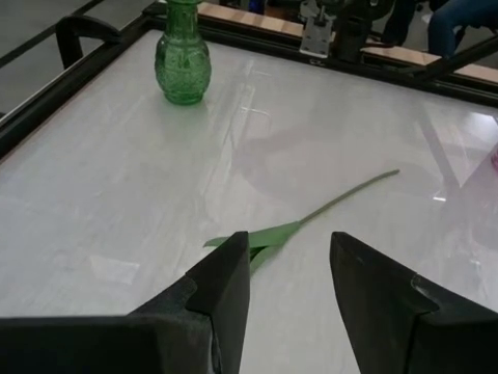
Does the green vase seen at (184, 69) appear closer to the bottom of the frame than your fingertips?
no
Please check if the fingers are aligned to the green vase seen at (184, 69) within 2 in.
no
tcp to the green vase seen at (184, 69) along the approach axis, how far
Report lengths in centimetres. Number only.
35.5
